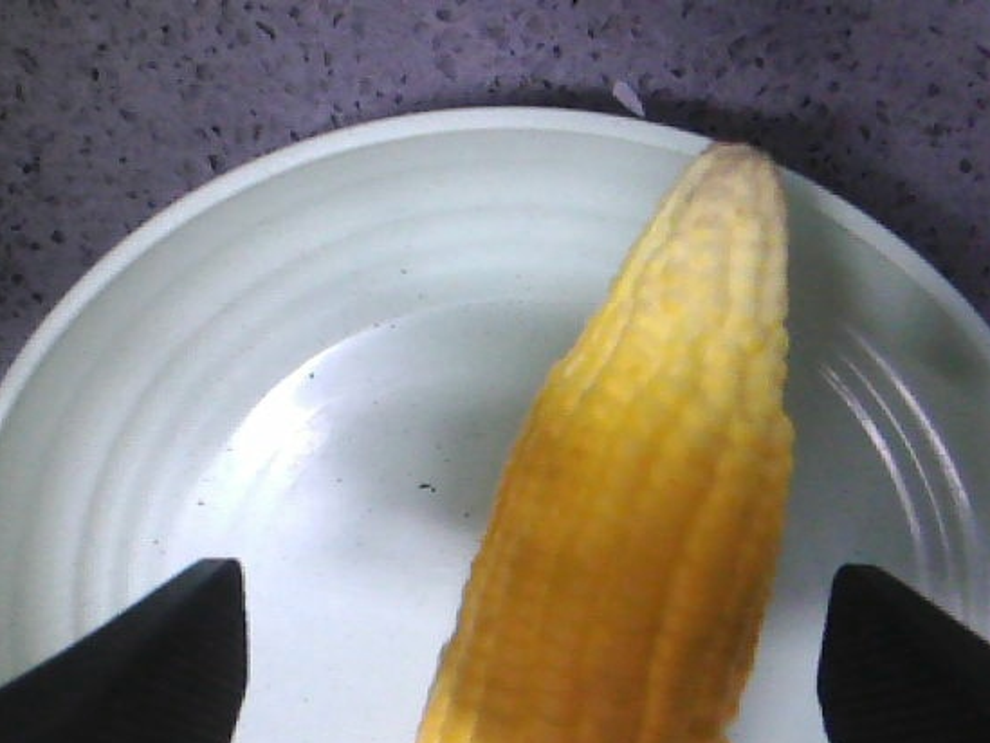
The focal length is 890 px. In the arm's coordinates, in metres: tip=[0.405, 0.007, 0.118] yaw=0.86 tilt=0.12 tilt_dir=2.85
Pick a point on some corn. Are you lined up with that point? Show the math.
Corn: pixel (599, 653)
Where the gripper would land: (546, 628)
Gap right in the picture ≈ 0.007 m
Gap up in the picture ≈ -0.001 m
Picture right, in the arm's axes = (cos(yaw), sin(yaw)) = (cos(0.86), sin(0.86)) = (0.652, 0.758)
Picture up, in the arm's axes = (-sin(yaw), cos(yaw)) = (-0.758, 0.652)
Move = gap right · picture right + gap up · picture up = 0.007 · (0.652, 0.758) + (-0.001) · (-0.758, 0.652) = (0.005, 0.005) m
Target = tip + move = (0.405, 0.007) + (0.005, 0.005) = (0.410, 0.012) m
Distance to move = √(0.005² + 0.005²) = 0.007 m
Lined up (within 0.02 m)? 0.007 < 0.02, so yes
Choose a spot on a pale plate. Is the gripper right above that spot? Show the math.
Pale plate: pixel (285, 383)
Where the gripper would land: (546, 628)
Gap right in the picture ≈ -0.052 m
Gap up in the picture ≈ 0.019 m
Picture right, in the arm's axes = (cos(yaw), sin(yaw)) = (cos(0.86), sin(0.86)) = (0.652, 0.758)
Picture up, in the arm's axes = (-sin(yaw), cos(yaw)) = (-0.758, 0.652)
Move = gap right · picture right + gap up · picture up = -0.052 · (0.652, 0.758) + 0.019 · (-0.758, 0.652) = (-0.048, -0.027) m
Target = tip + move = (0.405, 0.007) + (-0.048, -0.027) = (0.357, -0.020) m
Distance to move = √((-0.048)² + (-0.027)²) = 0.055 m
Lined up (within 0.02 m)? 0.055 ≥ 0.02, so no
